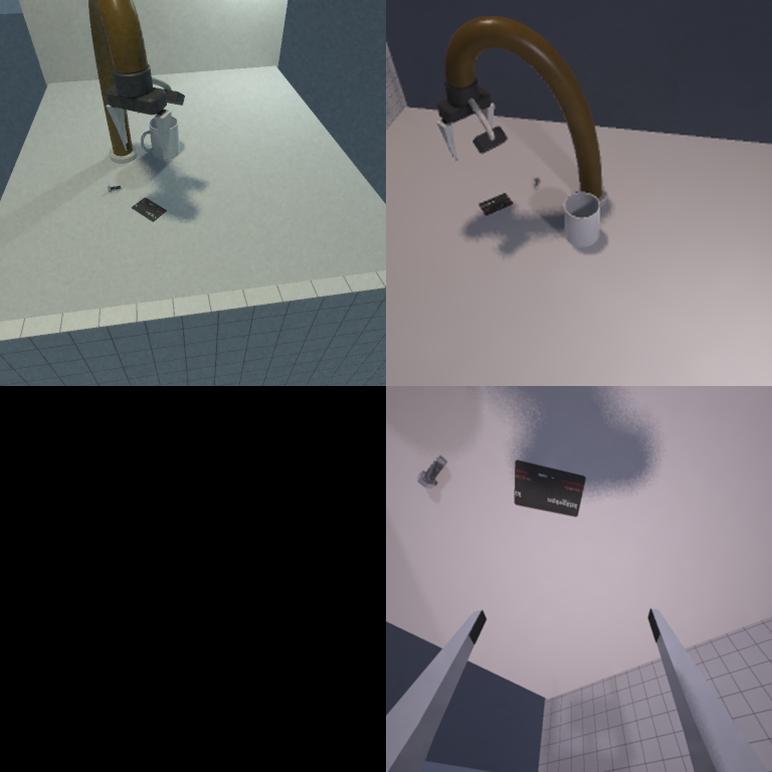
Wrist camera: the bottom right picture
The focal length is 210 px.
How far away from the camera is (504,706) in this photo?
2.21 m

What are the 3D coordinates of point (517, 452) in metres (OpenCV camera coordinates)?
(-0.071, -0.147, 0.244)

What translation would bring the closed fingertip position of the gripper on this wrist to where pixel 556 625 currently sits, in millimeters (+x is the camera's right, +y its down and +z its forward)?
(-39, 78, 316)

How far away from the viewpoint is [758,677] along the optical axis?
392 mm

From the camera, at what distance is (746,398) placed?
0.709ft

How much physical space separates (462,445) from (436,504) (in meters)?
0.09

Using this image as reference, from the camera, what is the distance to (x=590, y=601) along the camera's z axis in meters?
0.40

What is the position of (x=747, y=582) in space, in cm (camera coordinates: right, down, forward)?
(31.3, 0.7, 37.8)

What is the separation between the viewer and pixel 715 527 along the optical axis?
1.011ft

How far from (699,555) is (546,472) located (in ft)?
0.88

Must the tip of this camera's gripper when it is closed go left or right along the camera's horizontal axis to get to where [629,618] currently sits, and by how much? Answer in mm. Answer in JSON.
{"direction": "right", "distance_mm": 112}

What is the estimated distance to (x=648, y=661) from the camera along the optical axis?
1.774ft

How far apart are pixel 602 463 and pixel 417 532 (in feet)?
0.90

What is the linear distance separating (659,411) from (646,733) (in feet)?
1.84

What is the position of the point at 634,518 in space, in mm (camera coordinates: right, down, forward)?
(80, -86, 297)

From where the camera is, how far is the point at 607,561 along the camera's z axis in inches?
13.47

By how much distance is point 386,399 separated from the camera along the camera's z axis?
0.21 m

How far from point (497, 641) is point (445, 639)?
0.11 meters

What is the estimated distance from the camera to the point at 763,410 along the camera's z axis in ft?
0.73

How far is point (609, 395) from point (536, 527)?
17.1cm
